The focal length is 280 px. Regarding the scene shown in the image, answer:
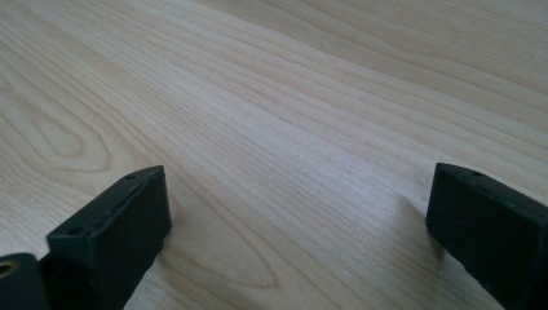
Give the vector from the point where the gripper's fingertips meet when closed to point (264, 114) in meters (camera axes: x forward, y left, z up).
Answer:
(0.007, 0.013, 0.024)

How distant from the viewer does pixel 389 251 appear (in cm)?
9.4

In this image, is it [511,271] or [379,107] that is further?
[379,107]

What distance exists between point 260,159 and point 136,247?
0.056 meters

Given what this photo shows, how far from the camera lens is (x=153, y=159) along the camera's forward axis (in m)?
0.109

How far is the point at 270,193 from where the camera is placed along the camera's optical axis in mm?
104

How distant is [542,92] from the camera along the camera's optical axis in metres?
0.125

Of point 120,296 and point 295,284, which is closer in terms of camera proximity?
point 120,296

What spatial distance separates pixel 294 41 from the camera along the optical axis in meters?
0.139

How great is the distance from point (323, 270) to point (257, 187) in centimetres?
3.6

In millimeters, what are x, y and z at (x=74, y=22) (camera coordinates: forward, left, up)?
(146, 104, 69)

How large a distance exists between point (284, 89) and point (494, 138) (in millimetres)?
89

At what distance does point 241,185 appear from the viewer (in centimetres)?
10.5

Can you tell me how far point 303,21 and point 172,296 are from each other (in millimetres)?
137

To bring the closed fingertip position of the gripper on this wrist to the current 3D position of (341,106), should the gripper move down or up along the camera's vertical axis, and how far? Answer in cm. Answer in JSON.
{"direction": "up", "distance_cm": 2.7}

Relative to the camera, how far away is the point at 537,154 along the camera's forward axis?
11.1 cm

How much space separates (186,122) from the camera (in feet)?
0.386

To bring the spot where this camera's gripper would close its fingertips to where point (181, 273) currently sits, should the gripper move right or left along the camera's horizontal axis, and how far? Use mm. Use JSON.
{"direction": "left", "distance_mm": 39}

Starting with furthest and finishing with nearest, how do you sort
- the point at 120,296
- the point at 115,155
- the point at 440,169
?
the point at 115,155 > the point at 440,169 > the point at 120,296

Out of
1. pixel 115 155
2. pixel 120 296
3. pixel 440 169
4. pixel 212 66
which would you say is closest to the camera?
pixel 120 296

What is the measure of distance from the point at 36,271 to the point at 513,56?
191 millimetres

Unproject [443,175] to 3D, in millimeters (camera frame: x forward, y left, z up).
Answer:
(79, -48, -6)

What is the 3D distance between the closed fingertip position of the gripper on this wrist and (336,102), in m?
0.036

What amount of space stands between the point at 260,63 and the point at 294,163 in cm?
5.4

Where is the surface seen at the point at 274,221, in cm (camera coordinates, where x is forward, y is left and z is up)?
(9.9, 0.0, -2.4)

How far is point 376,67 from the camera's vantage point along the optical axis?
131mm
